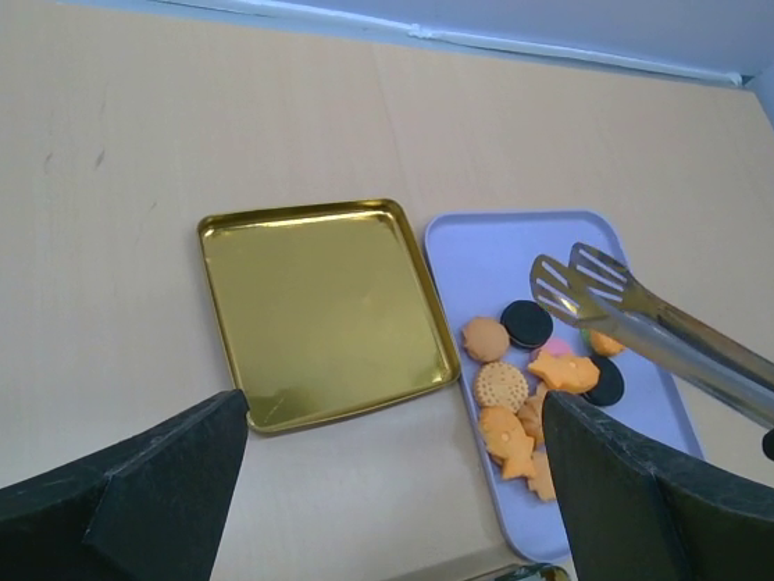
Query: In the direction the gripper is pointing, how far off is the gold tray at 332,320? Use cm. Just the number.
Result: 20.2
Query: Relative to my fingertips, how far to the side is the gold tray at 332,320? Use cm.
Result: 5.8 to the left
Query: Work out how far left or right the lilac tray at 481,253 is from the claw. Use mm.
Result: 68 to the right
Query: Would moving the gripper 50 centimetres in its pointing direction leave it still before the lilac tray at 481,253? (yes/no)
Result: no
